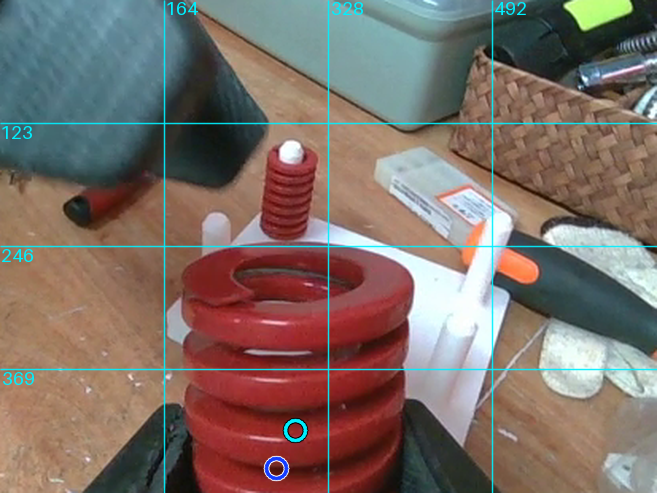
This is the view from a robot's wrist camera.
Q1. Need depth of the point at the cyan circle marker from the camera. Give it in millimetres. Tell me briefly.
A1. 68 mm from the camera.

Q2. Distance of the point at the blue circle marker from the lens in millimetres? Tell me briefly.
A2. The depth is 72 mm.

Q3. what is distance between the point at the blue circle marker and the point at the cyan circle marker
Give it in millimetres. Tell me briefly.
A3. 7 mm

